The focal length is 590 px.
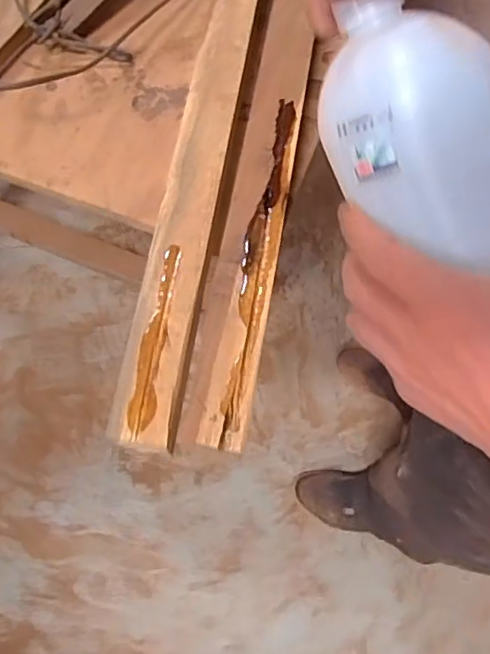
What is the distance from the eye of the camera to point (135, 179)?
21.85 inches

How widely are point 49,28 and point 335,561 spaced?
3.413ft

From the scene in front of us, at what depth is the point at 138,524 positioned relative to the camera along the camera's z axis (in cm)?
116.1

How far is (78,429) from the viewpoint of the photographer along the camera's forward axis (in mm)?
1203

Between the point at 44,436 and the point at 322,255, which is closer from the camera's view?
the point at 44,436

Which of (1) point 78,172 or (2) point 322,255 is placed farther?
(2) point 322,255

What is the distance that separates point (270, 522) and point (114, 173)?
0.839 metres

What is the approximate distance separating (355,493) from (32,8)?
995 millimetres

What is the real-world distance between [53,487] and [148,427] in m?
0.836

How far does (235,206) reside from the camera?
495 mm

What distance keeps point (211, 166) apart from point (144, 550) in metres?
0.875

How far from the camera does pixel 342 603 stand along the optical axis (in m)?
1.166

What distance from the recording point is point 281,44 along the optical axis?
556 mm

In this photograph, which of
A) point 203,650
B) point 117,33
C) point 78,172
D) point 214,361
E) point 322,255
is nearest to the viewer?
point 214,361

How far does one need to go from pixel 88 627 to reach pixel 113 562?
0.375ft

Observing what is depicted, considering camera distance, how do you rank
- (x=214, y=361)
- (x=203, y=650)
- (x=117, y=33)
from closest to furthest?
1. (x=214, y=361)
2. (x=117, y=33)
3. (x=203, y=650)

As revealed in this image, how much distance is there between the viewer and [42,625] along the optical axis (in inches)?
43.32

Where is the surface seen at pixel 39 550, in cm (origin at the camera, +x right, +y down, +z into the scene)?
(-39.5, 42.4, 112.9)

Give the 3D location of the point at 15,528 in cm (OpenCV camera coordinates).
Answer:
(-44.8, 38.9, 113.9)

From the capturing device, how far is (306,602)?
45.72 inches

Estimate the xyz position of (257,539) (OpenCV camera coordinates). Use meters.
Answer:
(0.018, 0.402, 1.174)

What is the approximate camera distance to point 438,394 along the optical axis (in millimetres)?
307
